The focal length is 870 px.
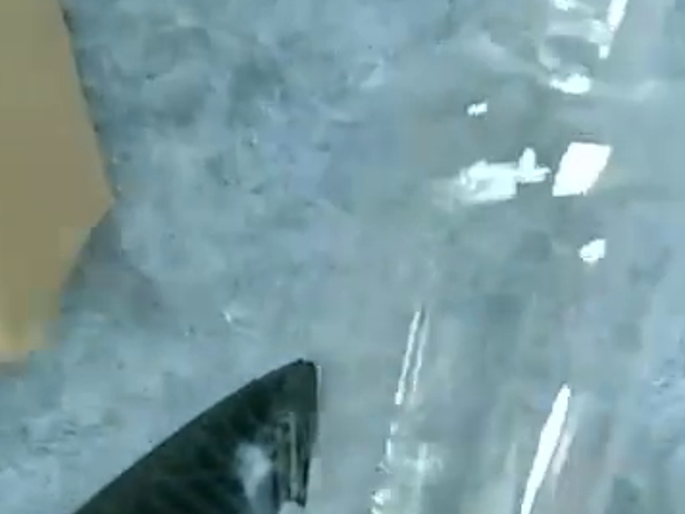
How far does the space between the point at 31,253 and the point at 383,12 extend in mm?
53

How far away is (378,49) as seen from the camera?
0.116 m

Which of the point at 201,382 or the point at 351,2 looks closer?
the point at 351,2

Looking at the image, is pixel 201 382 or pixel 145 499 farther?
pixel 201 382

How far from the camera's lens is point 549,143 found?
0.395 ft

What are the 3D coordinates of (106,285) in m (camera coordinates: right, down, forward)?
(-0.036, 0.004, 0.136)

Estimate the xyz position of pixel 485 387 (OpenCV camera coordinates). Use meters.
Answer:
(0.023, 0.021, 0.140)

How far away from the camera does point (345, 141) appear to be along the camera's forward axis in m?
0.122

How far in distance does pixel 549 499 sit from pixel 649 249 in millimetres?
50

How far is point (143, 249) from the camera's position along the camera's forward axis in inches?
5.20

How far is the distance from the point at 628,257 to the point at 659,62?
0.029 m

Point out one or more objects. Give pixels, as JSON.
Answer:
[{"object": "clear bottle", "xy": [522, 322]}]

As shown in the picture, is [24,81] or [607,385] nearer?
[24,81]

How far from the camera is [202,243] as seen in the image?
13.1 centimetres

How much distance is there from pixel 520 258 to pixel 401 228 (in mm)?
19

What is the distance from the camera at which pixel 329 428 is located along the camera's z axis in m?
0.146

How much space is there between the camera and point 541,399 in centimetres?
14.1

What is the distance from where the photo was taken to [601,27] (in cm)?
11.3
